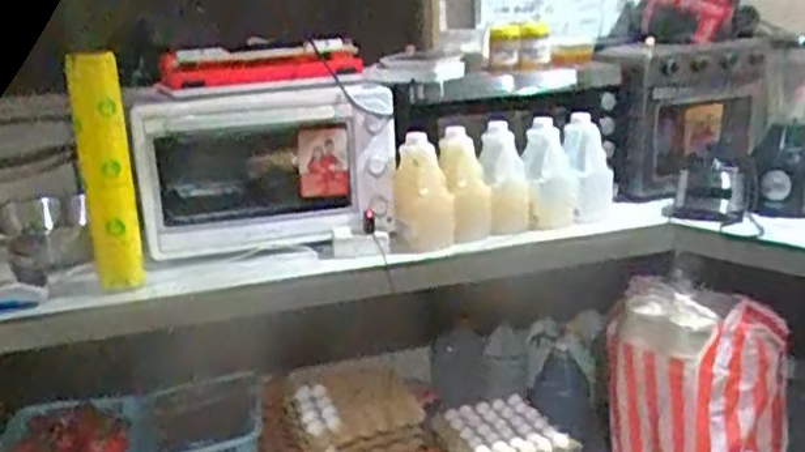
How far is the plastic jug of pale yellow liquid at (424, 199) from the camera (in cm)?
180.1
